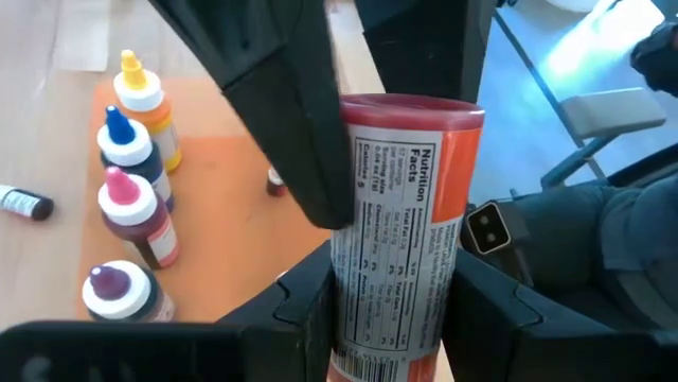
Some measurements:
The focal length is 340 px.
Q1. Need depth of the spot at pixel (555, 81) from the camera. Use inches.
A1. 87.9 inches

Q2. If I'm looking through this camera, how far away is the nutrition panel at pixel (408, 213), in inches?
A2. 2.9 inches

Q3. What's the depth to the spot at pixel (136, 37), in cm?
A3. 37.1 centimeters

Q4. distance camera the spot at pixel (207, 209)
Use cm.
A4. 30.3 centimeters

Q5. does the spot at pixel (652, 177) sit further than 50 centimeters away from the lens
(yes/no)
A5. yes

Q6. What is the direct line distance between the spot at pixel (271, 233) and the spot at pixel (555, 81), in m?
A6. 2.541 meters

